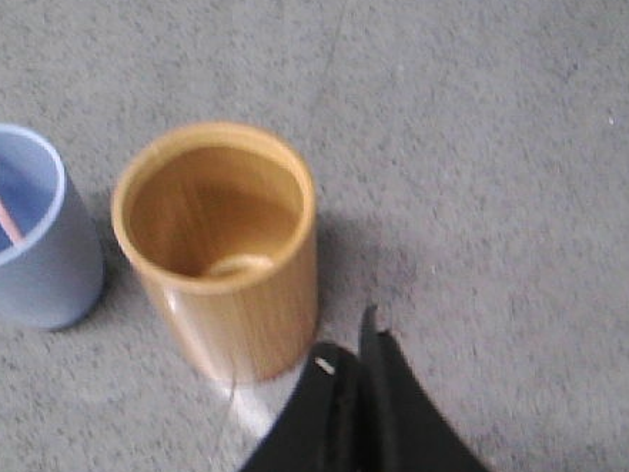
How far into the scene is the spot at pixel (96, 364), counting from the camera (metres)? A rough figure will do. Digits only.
0.39
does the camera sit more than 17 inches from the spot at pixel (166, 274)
No
